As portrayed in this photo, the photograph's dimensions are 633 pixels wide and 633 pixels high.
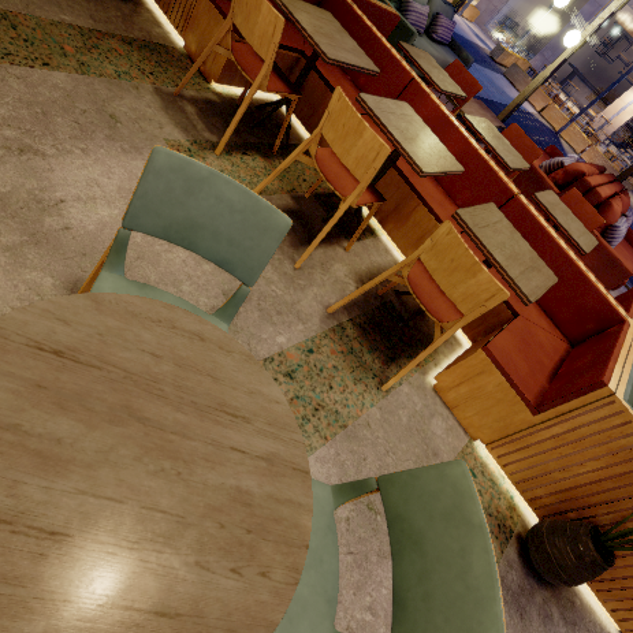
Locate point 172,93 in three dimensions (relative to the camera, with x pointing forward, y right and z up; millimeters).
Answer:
(2943, -987, 1513)

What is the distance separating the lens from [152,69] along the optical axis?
2.96 meters

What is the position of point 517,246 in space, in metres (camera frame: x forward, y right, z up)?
(2.78, 1.19, 0.42)

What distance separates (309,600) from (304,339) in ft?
4.54

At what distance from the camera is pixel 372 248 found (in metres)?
3.37

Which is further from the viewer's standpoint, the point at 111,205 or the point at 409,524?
the point at 111,205

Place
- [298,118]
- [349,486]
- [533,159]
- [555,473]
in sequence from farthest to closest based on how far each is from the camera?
[533,159] → [298,118] → [555,473] → [349,486]

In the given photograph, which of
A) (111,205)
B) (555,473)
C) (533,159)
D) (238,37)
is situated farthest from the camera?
(533,159)

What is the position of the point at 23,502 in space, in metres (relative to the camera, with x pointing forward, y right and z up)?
(0.63, -0.45, -0.29)

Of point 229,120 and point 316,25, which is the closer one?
point 316,25

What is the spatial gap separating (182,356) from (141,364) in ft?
0.32

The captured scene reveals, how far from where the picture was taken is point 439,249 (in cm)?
220

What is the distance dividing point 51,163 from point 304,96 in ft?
7.57

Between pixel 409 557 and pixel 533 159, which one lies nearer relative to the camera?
pixel 409 557

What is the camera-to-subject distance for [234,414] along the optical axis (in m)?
0.94

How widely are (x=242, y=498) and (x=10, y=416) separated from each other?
0.45 meters

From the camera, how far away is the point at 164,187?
1.23 m

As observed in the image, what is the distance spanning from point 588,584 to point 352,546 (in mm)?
1650

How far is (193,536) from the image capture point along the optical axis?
2.47 feet

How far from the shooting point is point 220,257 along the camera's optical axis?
54.7 inches

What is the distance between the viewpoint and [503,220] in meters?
2.91

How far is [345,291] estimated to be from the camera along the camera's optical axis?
2.85 metres

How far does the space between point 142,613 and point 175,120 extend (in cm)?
282
